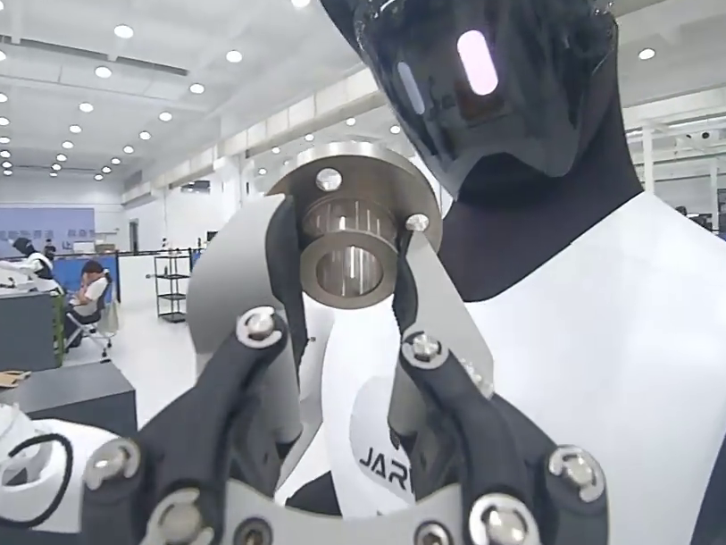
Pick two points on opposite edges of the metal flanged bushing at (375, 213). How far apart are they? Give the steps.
True size ≈ 4.3 cm
Endpoints: (299, 242), (433, 193)
Apparent size = √((433 - 299)² + (242 - 193)²) = 143 px
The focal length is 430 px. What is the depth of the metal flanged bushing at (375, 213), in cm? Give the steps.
Distance = focal length × true size / apparent size = 430 × 4.3 / 143 = 12.9 cm
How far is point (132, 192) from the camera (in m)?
7.670
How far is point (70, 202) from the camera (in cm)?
742.5
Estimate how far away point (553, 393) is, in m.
0.211
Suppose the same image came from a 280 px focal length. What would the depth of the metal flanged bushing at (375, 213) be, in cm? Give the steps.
Distance = focal length × true size / apparent size = 280 × 4.3 / 143 = 8.4 cm
